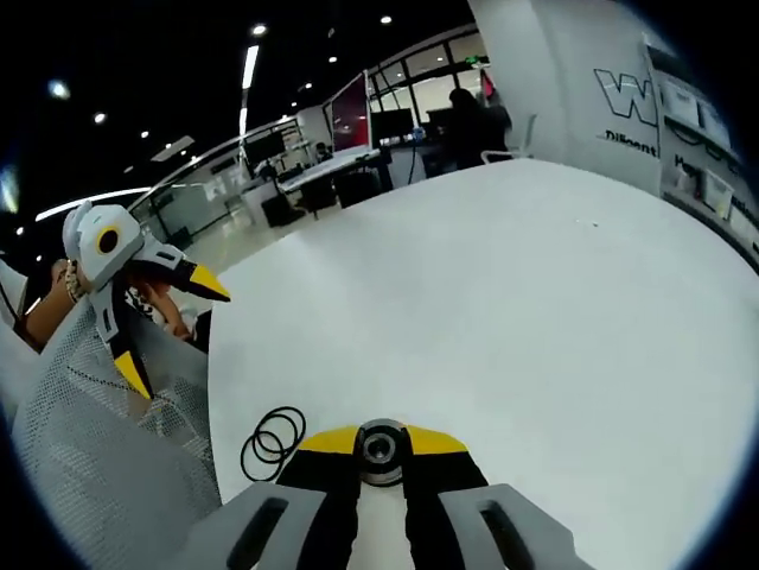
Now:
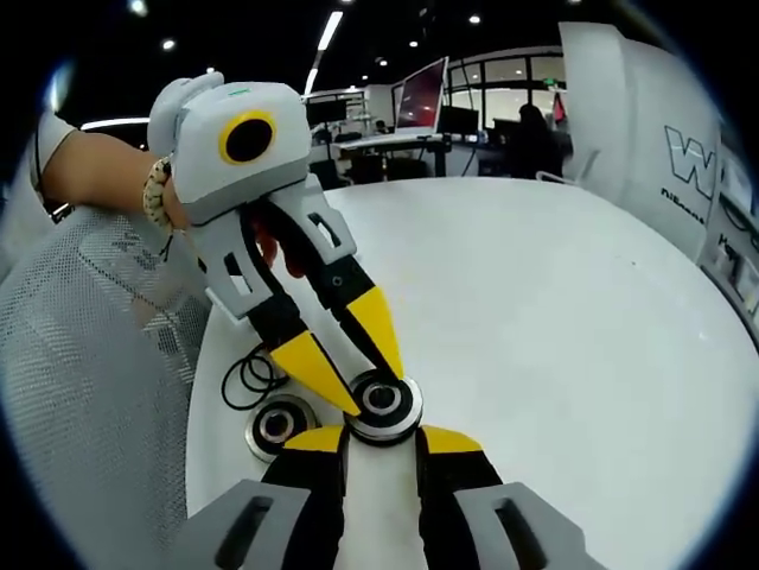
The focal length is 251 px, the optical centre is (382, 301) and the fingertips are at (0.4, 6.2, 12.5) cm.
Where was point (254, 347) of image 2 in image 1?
[258, 423]
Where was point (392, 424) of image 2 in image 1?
[388, 471]
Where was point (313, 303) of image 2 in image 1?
[288, 356]
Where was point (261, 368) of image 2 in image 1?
[270, 442]
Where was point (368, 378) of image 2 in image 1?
[365, 431]
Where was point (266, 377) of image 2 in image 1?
[276, 449]
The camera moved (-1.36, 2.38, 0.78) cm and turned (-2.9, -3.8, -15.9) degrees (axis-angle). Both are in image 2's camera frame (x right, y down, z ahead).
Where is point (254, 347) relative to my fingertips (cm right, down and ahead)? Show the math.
Match in image 1: (258, 423)
Lens distortion: too large to triangulate
Estimated depth ≈ 17.6 cm
Right of the camera ≈ -10.0 cm
Down from the camera ≈ 3.6 cm
From the fingertips = (right, down, depth) - fingertips = (-10.0, 3.6, 17.6) - (0.4, 6.2, 12.5) = (-10.4, -2.6, 5.1) cm
If I closed now, would that point be between the fingertips? no
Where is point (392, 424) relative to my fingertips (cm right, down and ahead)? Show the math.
Match in image 1: (388, 471)
Lens distortion: too large to triangulate
Estimated depth ≈ 11.3 cm
Right of the camera ≈ 0.5 cm
Down from the camera ≈ 6.1 cm
From the fingertips = (right, down, depth) - fingertips = (0.5, 6.1, 11.3) - (0.4, 6.2, 12.5) = (0.1, -0.1, -1.2) cm
If I closed now, would that point be between the fingertips? yes
